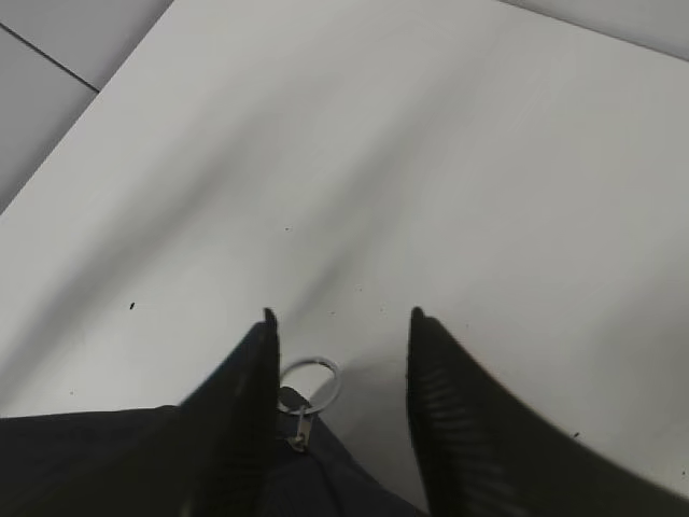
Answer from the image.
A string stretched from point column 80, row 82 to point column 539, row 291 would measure 60 cm.
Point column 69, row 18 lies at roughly 60 cm from the camera.
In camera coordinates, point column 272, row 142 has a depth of 44 cm.
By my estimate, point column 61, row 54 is 62 cm from the camera.
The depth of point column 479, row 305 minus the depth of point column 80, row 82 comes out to -36 cm.
